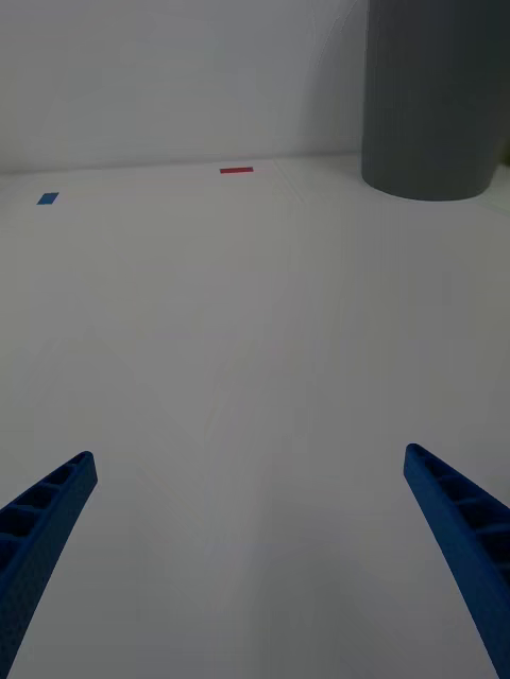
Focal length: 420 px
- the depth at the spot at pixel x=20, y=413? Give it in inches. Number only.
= 9.9
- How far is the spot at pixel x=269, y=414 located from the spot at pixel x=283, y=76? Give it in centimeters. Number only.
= 47.8
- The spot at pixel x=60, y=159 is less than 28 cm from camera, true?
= no
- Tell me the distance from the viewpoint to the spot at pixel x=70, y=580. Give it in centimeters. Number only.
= 17.9
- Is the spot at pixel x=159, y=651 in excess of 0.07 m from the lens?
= yes
